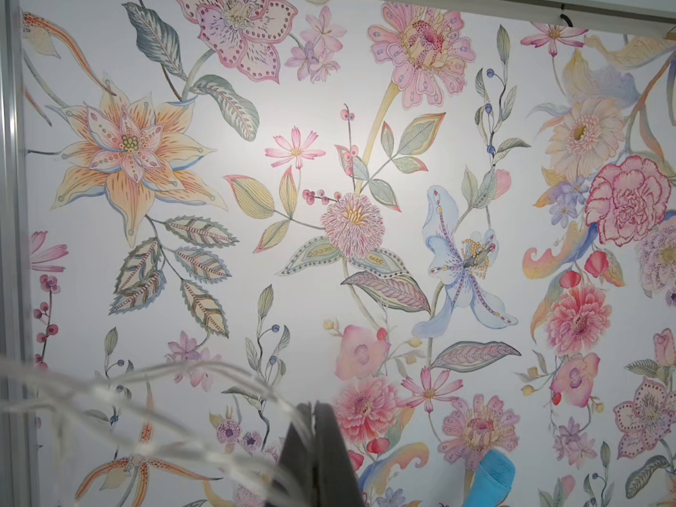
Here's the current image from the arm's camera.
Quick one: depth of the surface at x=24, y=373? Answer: 0.43m
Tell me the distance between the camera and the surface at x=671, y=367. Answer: 0.67m
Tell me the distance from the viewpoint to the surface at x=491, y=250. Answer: 0.56m
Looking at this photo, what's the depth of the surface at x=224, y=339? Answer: 0.49m
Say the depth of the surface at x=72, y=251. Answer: 0.43m
